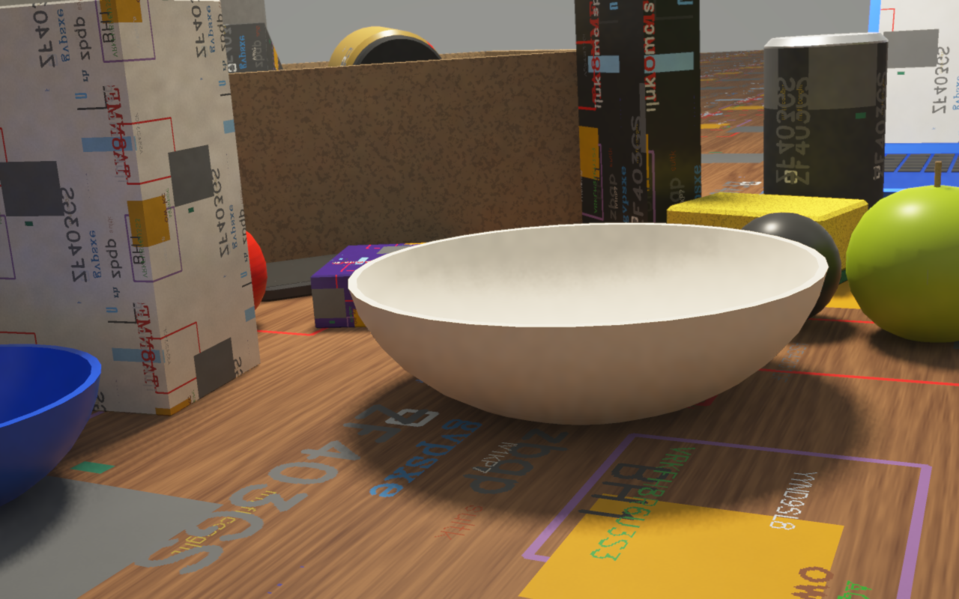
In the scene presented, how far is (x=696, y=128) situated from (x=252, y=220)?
0.270m

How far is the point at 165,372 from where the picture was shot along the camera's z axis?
0.405 m

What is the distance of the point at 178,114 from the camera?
1.340ft

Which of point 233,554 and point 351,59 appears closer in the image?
point 233,554

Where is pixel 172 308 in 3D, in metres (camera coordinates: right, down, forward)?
(-0.116, 0.003, 0.408)

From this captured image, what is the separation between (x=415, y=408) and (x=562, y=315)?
94 millimetres

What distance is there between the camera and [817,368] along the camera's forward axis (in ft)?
1.376

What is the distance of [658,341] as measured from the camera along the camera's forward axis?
32.0 cm

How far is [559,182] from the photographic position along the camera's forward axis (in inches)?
27.99

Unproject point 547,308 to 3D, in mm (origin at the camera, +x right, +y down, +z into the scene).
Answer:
(29, 4, 469)

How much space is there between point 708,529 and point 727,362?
0.208ft

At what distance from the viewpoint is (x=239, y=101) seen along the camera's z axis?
25.31 inches

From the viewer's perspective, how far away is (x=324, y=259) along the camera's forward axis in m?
0.649

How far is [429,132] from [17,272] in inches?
12.45

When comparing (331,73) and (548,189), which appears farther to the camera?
(548,189)

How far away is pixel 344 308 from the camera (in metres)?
0.519

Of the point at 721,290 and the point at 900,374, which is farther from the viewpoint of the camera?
the point at 721,290
